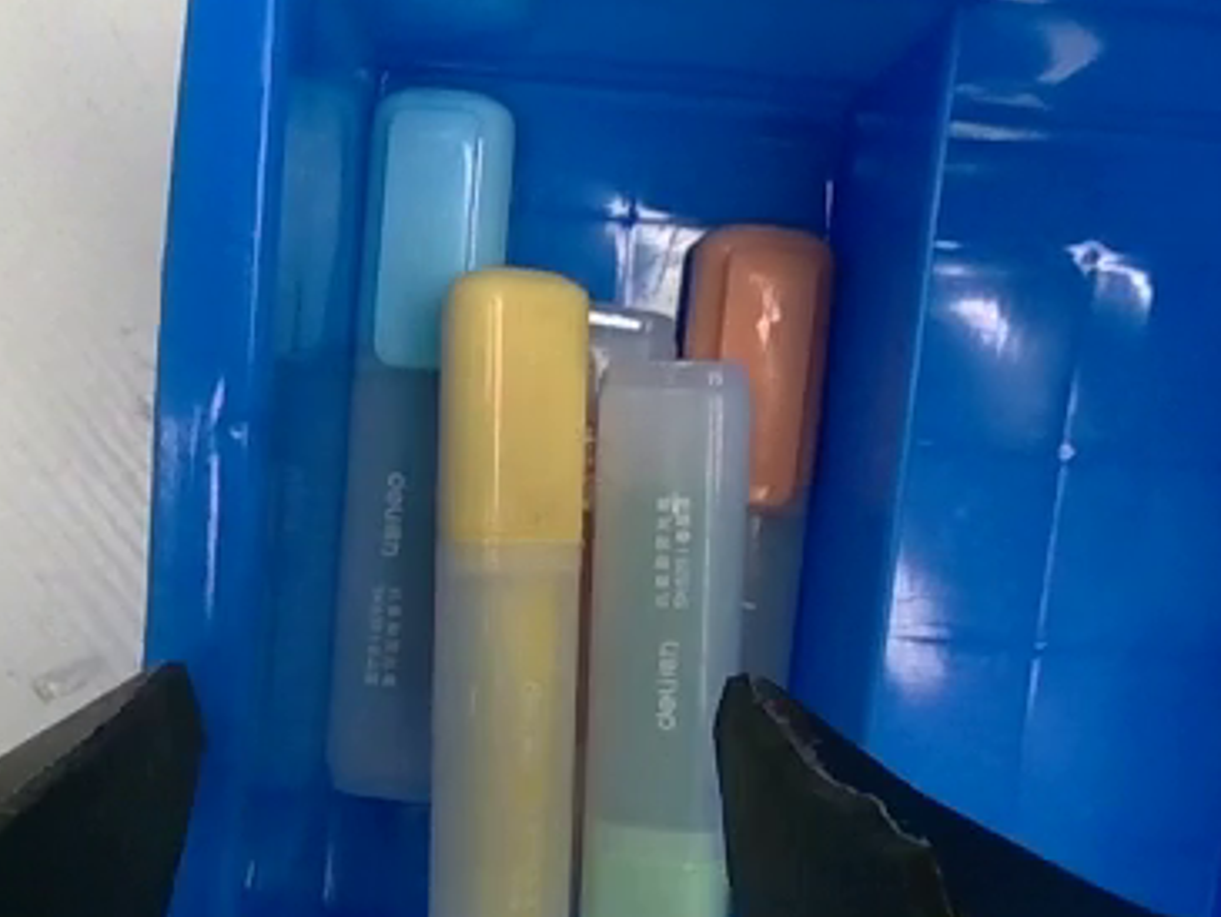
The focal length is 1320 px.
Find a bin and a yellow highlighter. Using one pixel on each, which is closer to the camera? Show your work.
Bin: pixel (1112, 573), depth ≈ 23.0 cm
Yellow highlighter: pixel (510, 640), depth ≈ 19.8 cm
Depths: 19.8 < 23.0
Answer: yellow highlighter
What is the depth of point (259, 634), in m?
0.159
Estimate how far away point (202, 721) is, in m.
0.152
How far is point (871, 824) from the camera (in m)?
0.097
